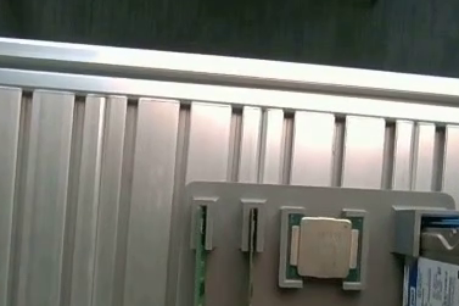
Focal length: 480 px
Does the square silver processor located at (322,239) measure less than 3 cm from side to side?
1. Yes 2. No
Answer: 2
